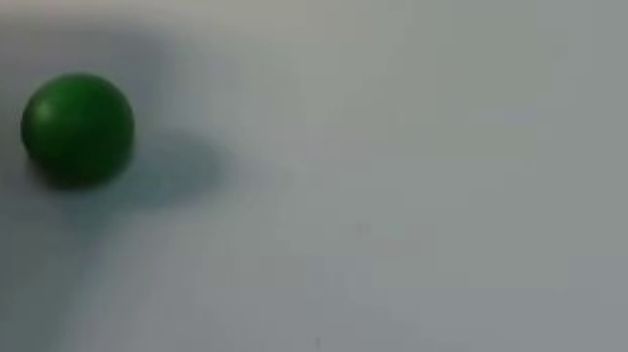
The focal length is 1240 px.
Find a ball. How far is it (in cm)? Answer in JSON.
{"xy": [78, 127], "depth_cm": 48.0}
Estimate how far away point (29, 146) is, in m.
0.487
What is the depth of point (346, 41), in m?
0.560
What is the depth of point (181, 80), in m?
0.546
